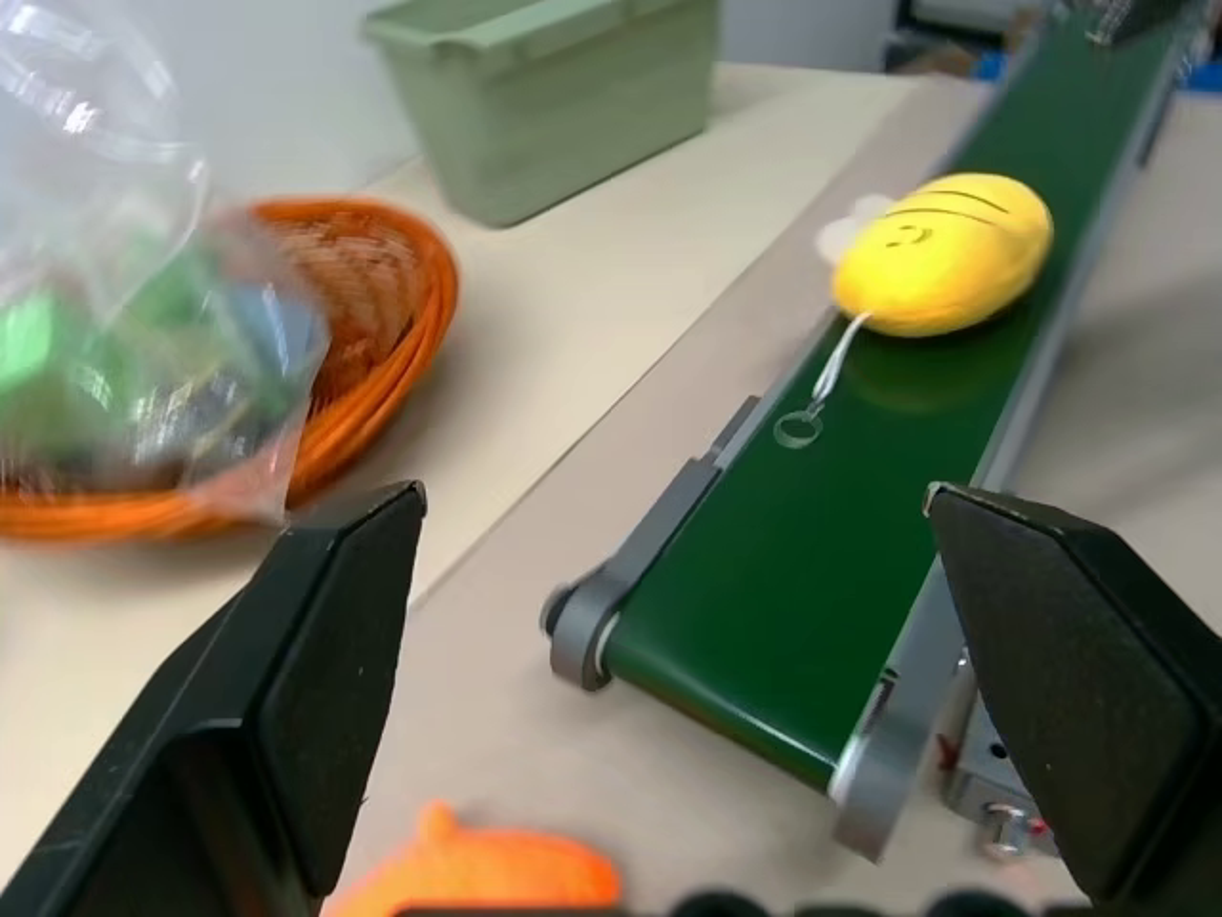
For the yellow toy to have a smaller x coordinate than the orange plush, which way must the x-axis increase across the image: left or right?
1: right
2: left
2: left
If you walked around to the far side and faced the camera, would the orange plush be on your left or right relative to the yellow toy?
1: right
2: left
1: right
